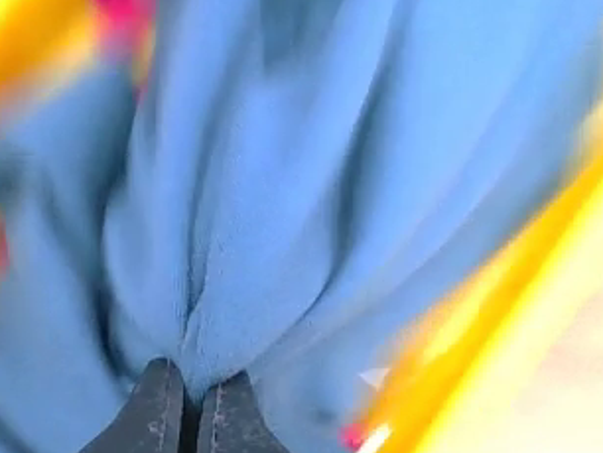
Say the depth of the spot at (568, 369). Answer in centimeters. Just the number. 34.9
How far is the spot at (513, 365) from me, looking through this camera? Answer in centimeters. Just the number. 28.3
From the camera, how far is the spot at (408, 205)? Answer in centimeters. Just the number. 17.0
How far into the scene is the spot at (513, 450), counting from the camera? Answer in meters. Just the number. 0.340
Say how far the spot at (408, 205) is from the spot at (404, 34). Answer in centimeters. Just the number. 4.3
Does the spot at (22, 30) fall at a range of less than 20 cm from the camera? no
